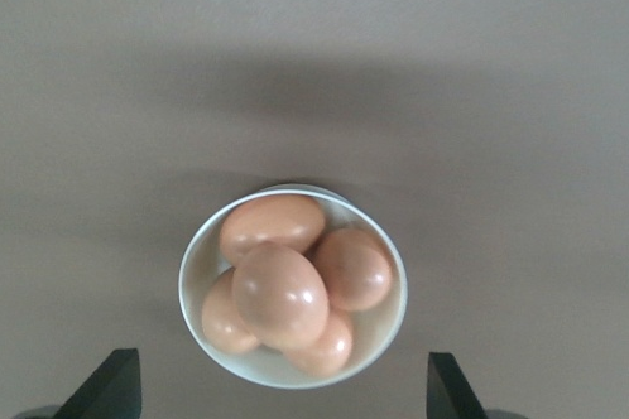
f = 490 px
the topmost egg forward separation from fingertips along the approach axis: 0.09 m.
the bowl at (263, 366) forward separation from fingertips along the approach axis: 0.11 m.
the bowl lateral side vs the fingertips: Left.
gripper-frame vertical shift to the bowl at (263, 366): Down by 0.06 m.
